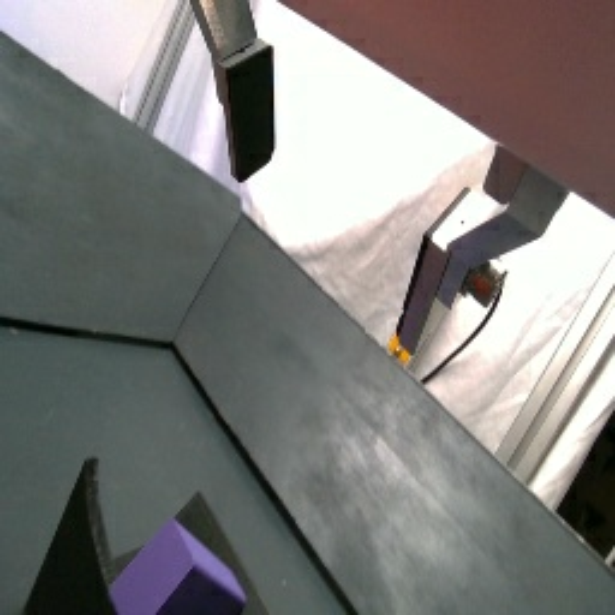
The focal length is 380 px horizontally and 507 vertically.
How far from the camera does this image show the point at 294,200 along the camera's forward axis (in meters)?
0.667

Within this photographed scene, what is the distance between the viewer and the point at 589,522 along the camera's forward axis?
7.556 ft

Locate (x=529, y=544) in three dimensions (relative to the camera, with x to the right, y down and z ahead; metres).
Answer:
(0.225, 0.172, 0.365)

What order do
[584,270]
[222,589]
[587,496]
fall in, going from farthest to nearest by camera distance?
[587,496]
[584,270]
[222,589]

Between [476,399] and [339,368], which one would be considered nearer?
[339,368]

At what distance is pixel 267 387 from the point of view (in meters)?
0.450

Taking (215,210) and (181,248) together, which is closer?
(181,248)

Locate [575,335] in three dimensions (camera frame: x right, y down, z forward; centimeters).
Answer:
(32.1, 2.2, 43.5)

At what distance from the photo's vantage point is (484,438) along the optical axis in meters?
0.509

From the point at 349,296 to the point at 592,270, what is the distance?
322 millimetres

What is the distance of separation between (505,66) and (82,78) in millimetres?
1036

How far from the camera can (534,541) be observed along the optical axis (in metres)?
0.366

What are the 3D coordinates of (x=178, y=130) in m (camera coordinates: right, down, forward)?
(-0.281, -0.312, 0.867)

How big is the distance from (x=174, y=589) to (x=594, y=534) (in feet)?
9.708

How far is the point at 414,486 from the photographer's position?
392 millimetres

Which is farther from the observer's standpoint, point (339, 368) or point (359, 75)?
point (359, 75)

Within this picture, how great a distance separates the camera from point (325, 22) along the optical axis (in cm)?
7.6

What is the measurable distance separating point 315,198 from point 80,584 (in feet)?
1.791

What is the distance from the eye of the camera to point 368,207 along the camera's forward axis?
59.6 cm

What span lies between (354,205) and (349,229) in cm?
3.0

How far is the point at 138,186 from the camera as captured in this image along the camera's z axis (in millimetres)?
460

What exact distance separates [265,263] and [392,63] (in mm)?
501

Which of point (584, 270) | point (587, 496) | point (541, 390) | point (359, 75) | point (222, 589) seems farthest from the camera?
point (587, 496)
